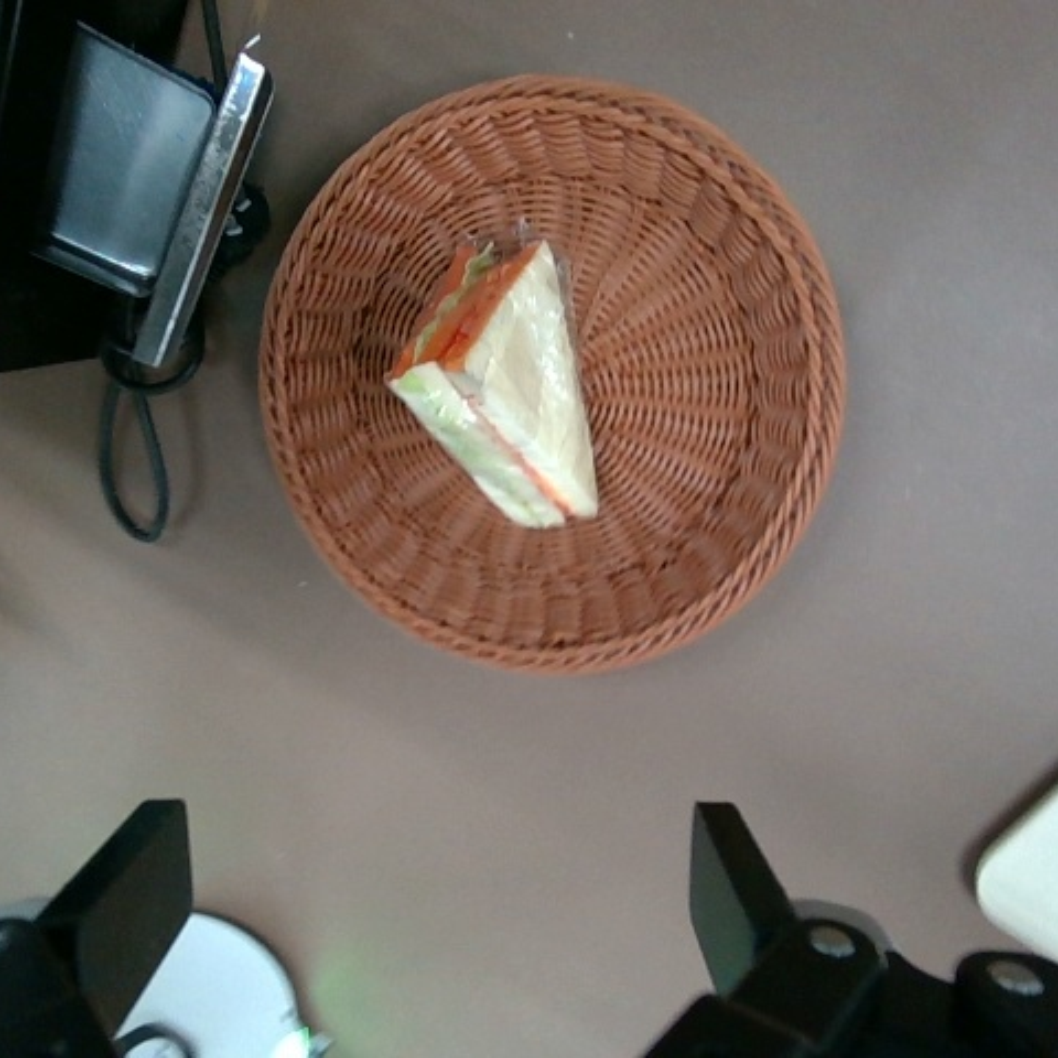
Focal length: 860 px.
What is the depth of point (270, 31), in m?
0.446
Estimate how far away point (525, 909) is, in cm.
58.6
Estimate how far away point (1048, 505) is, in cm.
44.5
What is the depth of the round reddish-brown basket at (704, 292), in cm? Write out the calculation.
Physical size ≈ 29.1 cm
Opposite edges: (552, 78), (552, 671)
Size in pixels = 671 - 78 = 593 px
Depth = focal length × physical size / size in pixels = 860 × 29.1 / 593 = 42.2 cm
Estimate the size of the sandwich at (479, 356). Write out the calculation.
Physical size ≈ 13.9 cm
Opposite edges: (461, 253), (509, 520)
Size in pixels = √((509 - 461)² + (520 - 253)²) = 271 px
